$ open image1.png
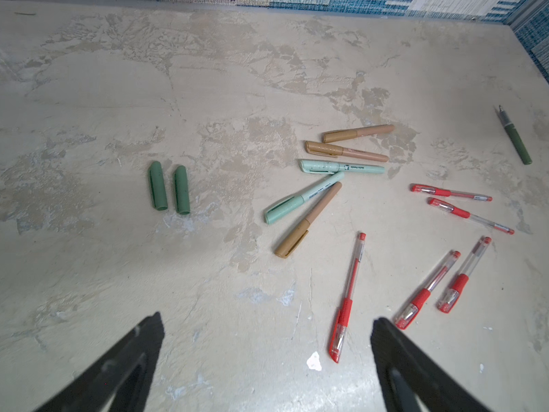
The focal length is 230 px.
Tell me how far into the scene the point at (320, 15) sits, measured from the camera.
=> 45.6 centimetres
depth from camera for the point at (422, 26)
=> 52.5 centimetres
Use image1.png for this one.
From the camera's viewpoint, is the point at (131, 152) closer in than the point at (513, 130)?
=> yes
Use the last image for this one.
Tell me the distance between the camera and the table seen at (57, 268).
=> 23.4 centimetres
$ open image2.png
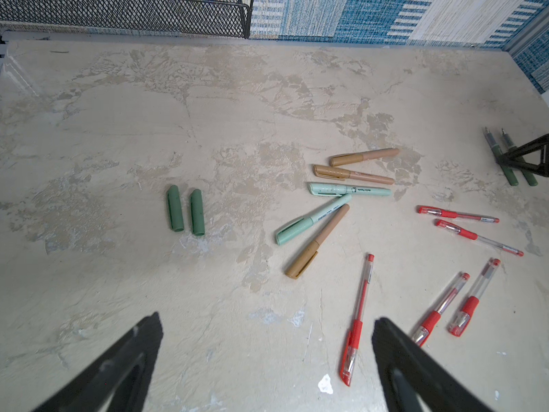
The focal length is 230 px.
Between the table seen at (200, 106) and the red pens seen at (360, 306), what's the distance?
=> 36.1 centimetres
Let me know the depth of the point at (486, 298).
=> 35.2 centimetres
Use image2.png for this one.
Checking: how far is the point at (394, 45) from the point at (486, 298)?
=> 52.2 centimetres
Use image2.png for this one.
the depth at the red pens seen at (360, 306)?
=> 30.3 centimetres
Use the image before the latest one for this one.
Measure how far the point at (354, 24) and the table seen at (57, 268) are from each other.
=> 61.2 centimetres
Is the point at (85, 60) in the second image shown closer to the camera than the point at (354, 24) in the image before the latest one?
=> yes
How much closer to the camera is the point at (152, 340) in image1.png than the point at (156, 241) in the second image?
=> 19.2 centimetres
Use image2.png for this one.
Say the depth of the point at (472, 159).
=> 45.4 centimetres
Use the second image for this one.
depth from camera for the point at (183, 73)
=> 38.4 centimetres
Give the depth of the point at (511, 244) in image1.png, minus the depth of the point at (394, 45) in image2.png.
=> -16.4 centimetres
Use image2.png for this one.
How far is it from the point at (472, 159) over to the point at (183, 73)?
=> 55.4 centimetres
